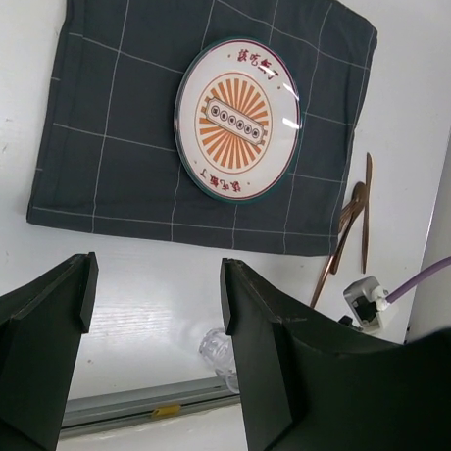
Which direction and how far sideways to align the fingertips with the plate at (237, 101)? 3.4 inches right
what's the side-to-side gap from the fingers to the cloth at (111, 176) 2.4 inches left
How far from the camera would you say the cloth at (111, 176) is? About 16.4 inches
